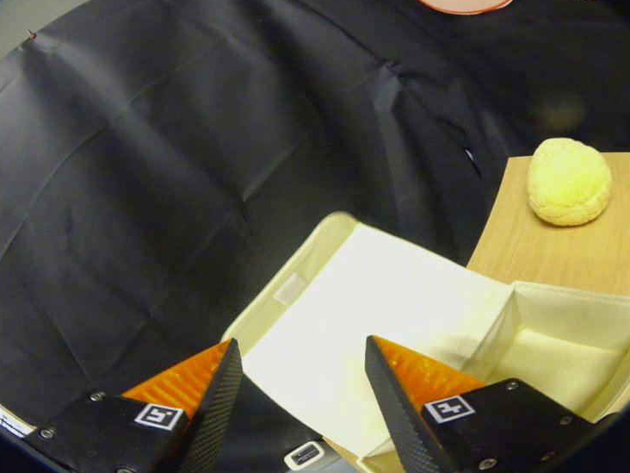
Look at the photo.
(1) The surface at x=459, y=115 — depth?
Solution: ~28.0 in
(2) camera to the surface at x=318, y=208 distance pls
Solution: ~26.6 in
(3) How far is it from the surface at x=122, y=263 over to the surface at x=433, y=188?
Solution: ~34.1 in
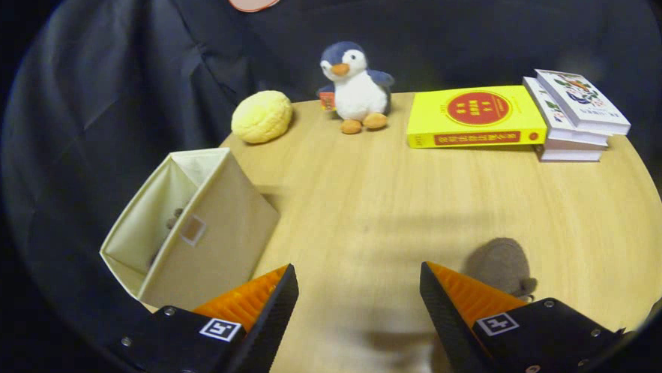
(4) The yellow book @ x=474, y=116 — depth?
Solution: ~15.2 in
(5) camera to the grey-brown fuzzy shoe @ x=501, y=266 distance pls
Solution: ~8.2 in
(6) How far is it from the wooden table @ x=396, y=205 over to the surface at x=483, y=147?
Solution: ~8.5 in
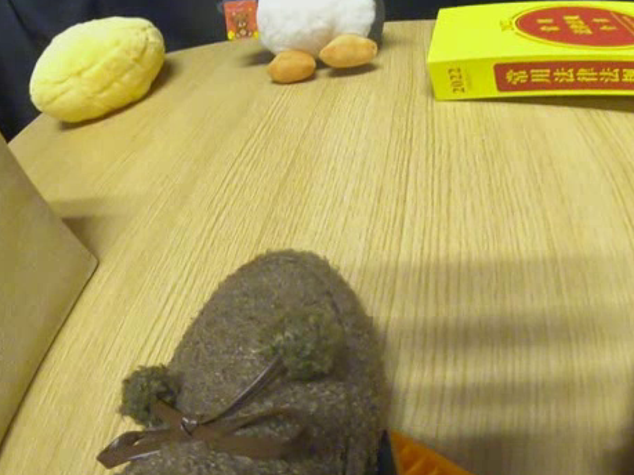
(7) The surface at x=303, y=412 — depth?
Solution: ~4.6 in
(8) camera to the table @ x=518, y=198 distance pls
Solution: ~9.8 in
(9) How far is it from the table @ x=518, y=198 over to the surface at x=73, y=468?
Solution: ~12.0 in
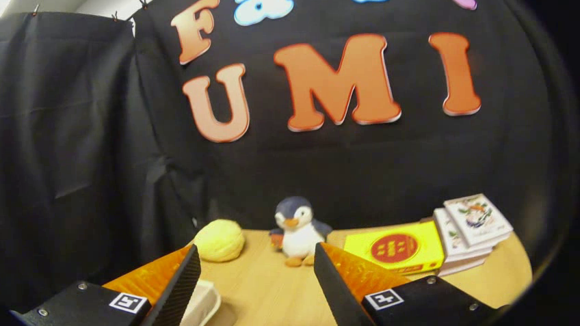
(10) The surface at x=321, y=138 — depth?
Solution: ~29.9 in
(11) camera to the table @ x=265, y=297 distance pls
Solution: ~18.5 in
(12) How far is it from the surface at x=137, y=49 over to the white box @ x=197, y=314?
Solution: ~55.3 in
